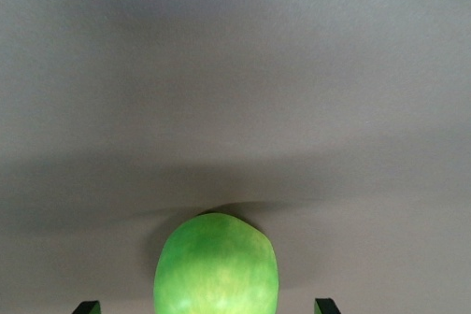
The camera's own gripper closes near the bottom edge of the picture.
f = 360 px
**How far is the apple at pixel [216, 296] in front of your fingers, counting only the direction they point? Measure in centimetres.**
2.9 centimetres

